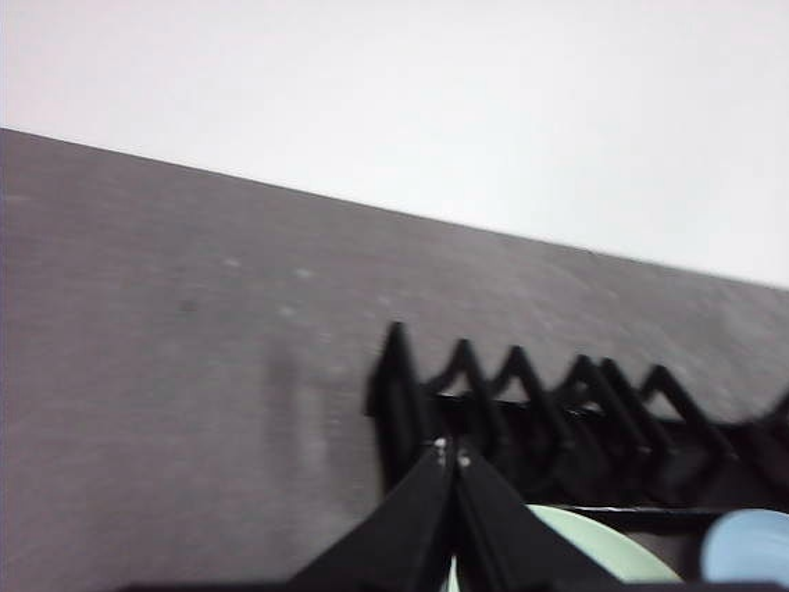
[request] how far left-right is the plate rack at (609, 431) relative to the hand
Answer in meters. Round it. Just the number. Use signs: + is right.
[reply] +0.12
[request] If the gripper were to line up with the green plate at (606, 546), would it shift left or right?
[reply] right
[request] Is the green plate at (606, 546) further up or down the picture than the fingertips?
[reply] down
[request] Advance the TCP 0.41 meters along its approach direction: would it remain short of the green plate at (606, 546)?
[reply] no
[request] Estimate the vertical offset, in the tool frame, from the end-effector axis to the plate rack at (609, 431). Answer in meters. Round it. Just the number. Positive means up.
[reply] -0.17
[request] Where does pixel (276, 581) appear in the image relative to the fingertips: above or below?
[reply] below
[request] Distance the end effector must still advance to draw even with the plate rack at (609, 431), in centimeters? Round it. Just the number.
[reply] 33
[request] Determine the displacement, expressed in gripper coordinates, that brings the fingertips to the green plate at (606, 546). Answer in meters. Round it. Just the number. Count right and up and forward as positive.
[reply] [+0.10, -0.20, +0.23]
